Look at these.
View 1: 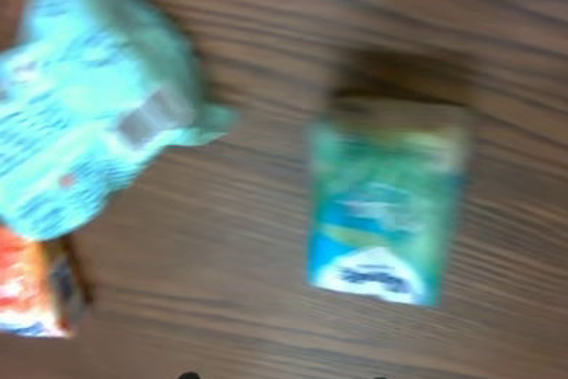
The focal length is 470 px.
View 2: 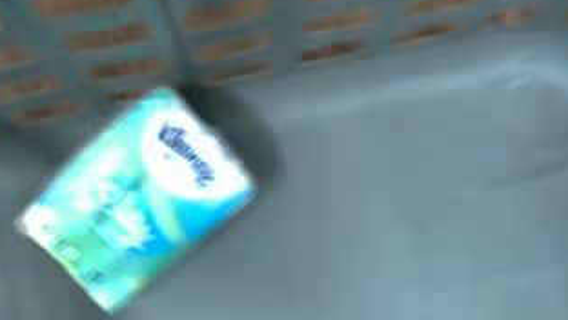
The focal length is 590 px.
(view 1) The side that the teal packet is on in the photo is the right.
